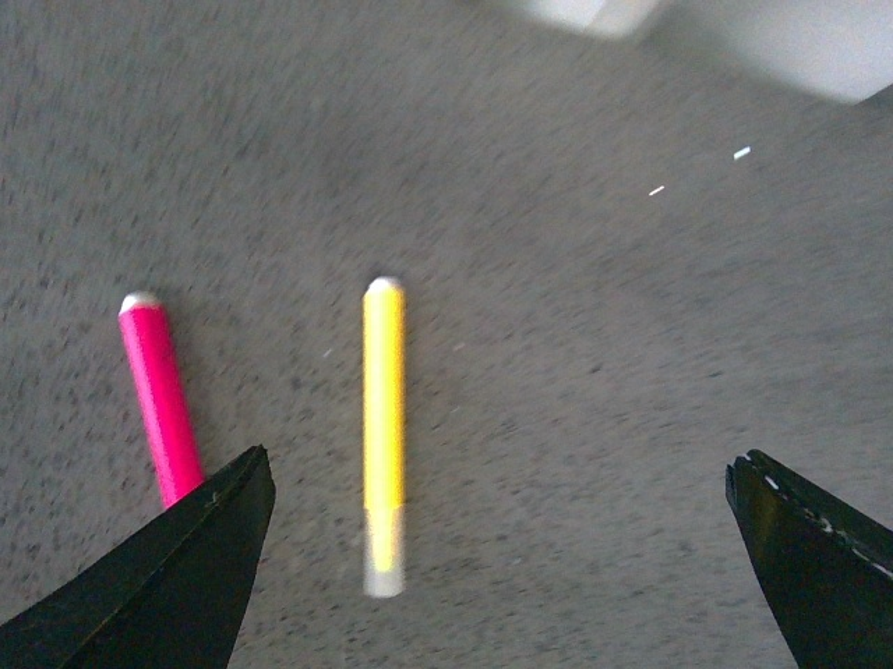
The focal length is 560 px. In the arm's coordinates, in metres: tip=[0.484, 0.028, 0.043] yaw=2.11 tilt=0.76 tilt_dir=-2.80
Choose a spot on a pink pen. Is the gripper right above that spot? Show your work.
Pink pen: at (141, 319)
Where the gripper would land: (402, 463)
Error right in the picture ≈ -0.108 m
Error up in the picture ≈ 0.054 m
Picture right, in the arm's axes = (cos(yaw), sin(yaw)) = (cos(2.11), sin(2.11)) = (-0.513, 0.858)
Picture up, in the arm's axes = (-sin(yaw), cos(yaw)) = (-0.858, -0.513)
Move = error right · picture right + error up · picture up = -0.108 · (-0.513, 0.858) + 0.054 · (-0.858, -0.513) = (0.009, -0.120) m
Target = tip + move = (0.484, 0.028) + (0.009, -0.120) = (0.493, -0.092) m
Length of the move = √(0.009² + (-0.120)²) = 0.120 m
Lined up (within 0.02 m)? 0.120 ≥ 0.02, so no
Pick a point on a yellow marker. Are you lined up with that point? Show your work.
Yellow marker: at (383, 303)
Where the gripper would land: (402, 463)
Error right in the picture ≈ -0.012 m
Error up in the picture ≈ 0.067 m
Picture right, in the arm's axes = (cos(yaw), sin(yaw)) = (cos(2.11), sin(2.11)) = (-0.513, 0.858)
Picture up, in the arm's axes = (-sin(yaw), cos(yaw)) = (-0.858, -0.513)
Move = error right · picture right + error up · picture up = -0.012 · (-0.513, 0.858) + 0.067 · (-0.858, -0.513) = (-0.051, -0.045) m
Target = tip + move = (0.484, 0.028) + (-0.051, -0.045) = (0.433, -0.017) m
Length of the move = √((-0.051)² + (-0.045)²) = 0.068 m
Lined up (within 0.02 m)? 0.068 ≥ 0.02, so no
